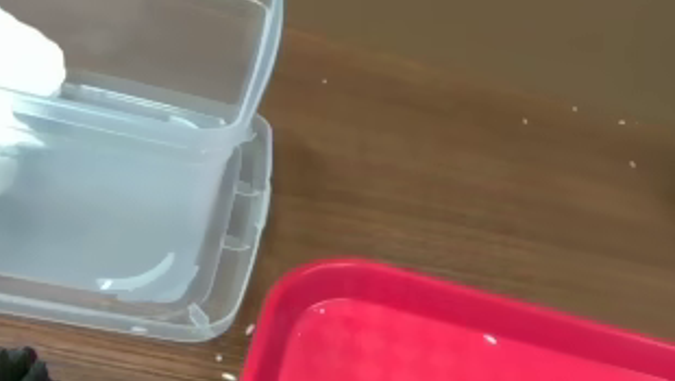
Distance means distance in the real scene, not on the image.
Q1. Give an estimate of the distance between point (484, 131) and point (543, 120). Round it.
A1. 3 inches

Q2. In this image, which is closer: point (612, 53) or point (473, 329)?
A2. point (473, 329)

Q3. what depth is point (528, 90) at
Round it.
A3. 25 inches

